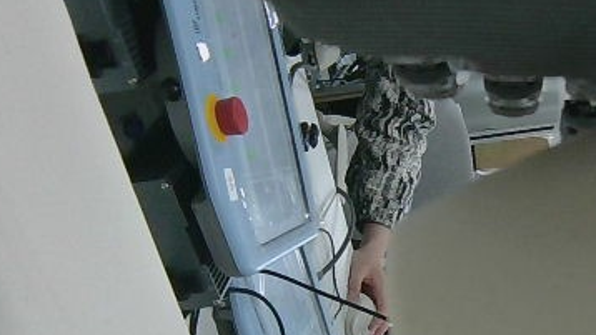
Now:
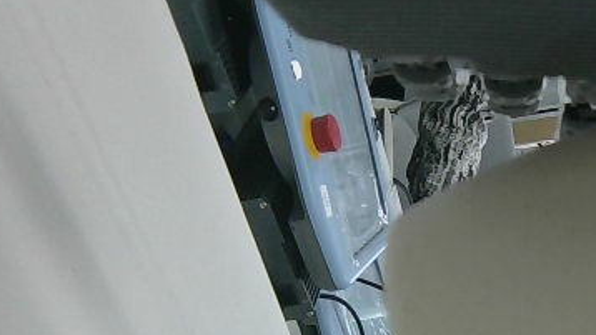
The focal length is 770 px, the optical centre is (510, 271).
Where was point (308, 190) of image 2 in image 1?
[211, 172]
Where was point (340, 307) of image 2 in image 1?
[259, 303]
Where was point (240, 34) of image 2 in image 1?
[145, 14]
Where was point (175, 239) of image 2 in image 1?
[42, 199]
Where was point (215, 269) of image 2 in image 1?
[91, 236]
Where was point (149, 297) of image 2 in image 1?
[2, 253]
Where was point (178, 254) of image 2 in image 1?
[44, 215]
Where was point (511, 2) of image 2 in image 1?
on the gripper
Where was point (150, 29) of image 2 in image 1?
out of view
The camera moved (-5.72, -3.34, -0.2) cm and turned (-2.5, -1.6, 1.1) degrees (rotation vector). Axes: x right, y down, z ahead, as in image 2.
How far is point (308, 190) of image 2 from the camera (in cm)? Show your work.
In image 1: (211, 172)
Lens distortion: small
Corrected for the turn = (211, 172) rotated by (2.5, 1.6, -1.1) degrees = (232, 144)
Parallax in x = 232 - 308 = -76 px
Pixels from centre = 232 - 510 = -278 px
Depth = (focal length * move right - pixels from centre * move ahead) / parallax = (770 * (-5.72) - (-278) * (-0.2)) / (-76) = (-4404.4 - 55.6) / (-76) = -4460 / (-76) = 58.7 cm
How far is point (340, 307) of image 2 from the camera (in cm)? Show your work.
In image 1: (259, 303)
Lens distortion: small
Corrected for the turn = (259, 303) rotated by (2.5, 1.6, -1.1) degrees = (283, 274)
Parallax in x = 283 - 340 = -57 px
Pixels from centre = 283 - 510 = -227 px
Depth = (focal length * move right - pixels from centre * move ahead) / parallax = (770 * (-5.72) - (-227) * (-0.2)) / (-57) = (-4404.4 - 45.4) / (-57) = -4449.8 / (-57) = 78.1 cm
